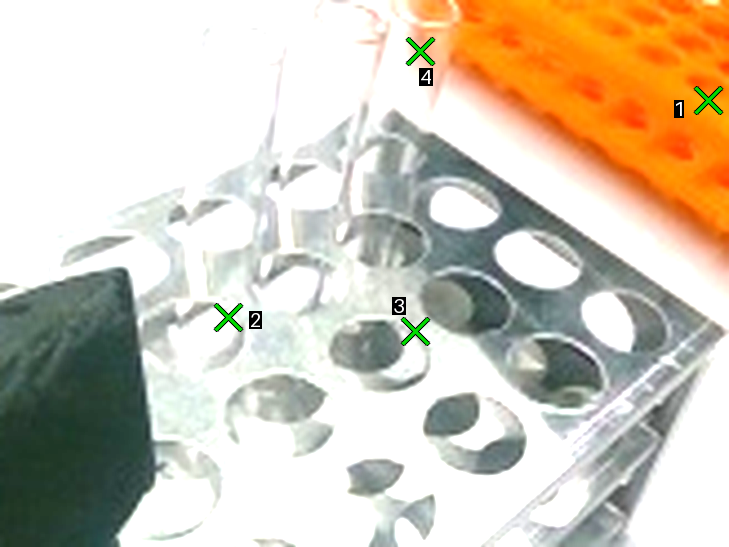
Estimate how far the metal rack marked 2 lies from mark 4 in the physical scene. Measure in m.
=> ~0.067 metres
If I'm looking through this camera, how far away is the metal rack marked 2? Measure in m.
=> ~0.181 metres
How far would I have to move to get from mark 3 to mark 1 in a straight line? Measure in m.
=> ~0.189 metres
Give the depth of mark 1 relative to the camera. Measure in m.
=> ~0.321 metres
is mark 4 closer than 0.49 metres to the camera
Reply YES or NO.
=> YES
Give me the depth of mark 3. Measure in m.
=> ~0.183 metres
